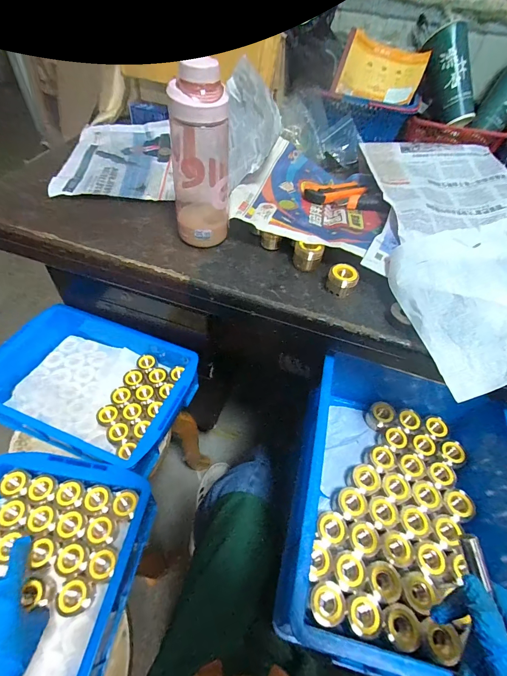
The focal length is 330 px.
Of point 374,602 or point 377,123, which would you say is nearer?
point 374,602

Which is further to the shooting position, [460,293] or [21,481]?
[21,481]

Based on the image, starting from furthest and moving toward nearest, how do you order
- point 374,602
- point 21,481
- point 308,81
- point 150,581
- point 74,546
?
point 150,581 > point 308,81 > point 21,481 > point 74,546 > point 374,602

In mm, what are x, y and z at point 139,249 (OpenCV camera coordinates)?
(-167, -129, 486)

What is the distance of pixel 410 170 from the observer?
0.59m

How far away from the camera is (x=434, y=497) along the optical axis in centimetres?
46.3

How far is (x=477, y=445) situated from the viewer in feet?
1.62

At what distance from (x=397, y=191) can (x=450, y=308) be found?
255 mm

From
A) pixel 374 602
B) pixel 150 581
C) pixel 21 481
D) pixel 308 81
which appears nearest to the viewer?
pixel 374 602

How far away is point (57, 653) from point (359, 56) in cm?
108.7

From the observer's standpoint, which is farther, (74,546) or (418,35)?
(418,35)

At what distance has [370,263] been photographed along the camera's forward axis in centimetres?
46.0

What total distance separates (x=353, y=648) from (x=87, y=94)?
1.03 m

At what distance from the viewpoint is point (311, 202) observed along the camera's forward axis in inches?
21.70

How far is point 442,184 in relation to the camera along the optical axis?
0.59 m

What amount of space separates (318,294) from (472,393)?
21.5cm

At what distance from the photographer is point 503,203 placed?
1.745 feet

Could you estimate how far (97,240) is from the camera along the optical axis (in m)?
0.49

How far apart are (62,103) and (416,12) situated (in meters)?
0.78

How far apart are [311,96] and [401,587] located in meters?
0.85

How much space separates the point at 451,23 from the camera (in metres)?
0.63

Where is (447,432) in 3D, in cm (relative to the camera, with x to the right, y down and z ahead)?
(30.6, 14.9, 52.3)

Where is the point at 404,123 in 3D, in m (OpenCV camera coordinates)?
(0.321, -0.455, 0.704)
